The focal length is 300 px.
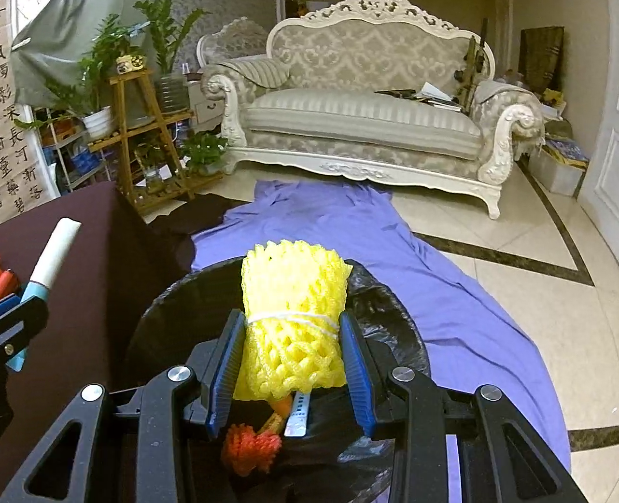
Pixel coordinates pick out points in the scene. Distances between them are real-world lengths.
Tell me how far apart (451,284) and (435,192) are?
72.7cm

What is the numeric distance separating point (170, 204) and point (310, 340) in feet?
5.297

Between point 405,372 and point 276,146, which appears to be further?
point 276,146

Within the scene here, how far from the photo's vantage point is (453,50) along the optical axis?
1.439 meters

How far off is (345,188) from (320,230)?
0.407 m

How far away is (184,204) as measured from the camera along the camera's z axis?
147.8cm

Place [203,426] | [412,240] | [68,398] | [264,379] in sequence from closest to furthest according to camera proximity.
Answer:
[203,426] < [264,379] < [68,398] < [412,240]

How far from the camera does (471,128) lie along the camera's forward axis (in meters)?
1.178

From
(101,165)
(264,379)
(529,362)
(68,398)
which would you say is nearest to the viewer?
(264,379)

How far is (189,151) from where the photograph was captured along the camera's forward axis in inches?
57.49

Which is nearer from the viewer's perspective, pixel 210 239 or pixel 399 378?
pixel 399 378

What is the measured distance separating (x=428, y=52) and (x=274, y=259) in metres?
2.038

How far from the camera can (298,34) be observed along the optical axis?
1.724 meters

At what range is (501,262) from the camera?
44.50 inches

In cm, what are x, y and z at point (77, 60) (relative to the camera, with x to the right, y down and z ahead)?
(-107.0, -89.5, 84.5)

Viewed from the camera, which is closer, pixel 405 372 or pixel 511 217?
pixel 405 372

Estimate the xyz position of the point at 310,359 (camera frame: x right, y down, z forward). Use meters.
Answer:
(0.001, 0.038, 0.100)

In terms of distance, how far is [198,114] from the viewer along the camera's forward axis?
7.258 ft

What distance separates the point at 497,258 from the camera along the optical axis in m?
1.157

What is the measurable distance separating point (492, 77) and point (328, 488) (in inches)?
89.76

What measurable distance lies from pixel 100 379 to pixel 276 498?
205mm

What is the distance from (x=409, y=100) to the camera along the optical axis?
1396mm

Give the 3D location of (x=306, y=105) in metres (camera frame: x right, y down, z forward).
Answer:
(-0.009, -0.742, 1.396)
